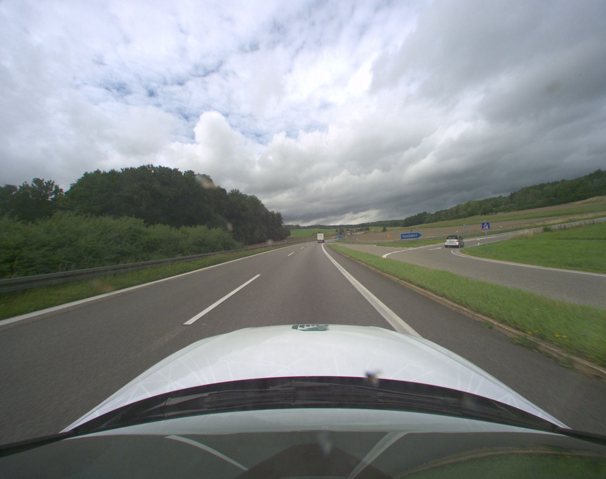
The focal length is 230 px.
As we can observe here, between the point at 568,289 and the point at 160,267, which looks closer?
the point at 568,289

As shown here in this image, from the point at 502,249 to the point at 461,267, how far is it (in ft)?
39.1

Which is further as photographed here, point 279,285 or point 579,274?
point 579,274

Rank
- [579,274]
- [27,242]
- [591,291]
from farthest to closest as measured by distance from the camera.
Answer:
[579,274] → [27,242] → [591,291]

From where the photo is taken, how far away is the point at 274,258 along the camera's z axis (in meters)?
18.7

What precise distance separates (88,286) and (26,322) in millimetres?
2463

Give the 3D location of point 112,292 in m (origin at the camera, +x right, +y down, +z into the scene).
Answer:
(-6.04, 1.67, 7.01)

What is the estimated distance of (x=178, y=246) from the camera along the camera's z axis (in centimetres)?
1398

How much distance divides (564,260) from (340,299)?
41.7 feet

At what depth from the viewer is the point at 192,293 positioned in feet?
21.5

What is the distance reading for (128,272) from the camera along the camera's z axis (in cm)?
871

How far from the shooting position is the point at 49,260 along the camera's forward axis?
23.2 ft

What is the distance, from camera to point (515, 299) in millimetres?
4227

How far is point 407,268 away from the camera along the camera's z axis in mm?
9451

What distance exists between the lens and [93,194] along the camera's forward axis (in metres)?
59.1

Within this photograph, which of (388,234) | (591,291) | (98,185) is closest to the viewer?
(591,291)

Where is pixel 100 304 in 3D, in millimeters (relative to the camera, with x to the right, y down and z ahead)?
(-5201, 1643, 5716)

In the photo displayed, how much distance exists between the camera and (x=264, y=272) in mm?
10935

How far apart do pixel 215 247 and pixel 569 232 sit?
3768 centimetres

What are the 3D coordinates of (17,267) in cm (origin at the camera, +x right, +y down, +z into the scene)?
(-812, 82, 635)

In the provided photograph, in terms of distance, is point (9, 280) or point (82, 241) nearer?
point (9, 280)

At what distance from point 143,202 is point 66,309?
70121 mm

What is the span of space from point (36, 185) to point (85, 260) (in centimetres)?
9287
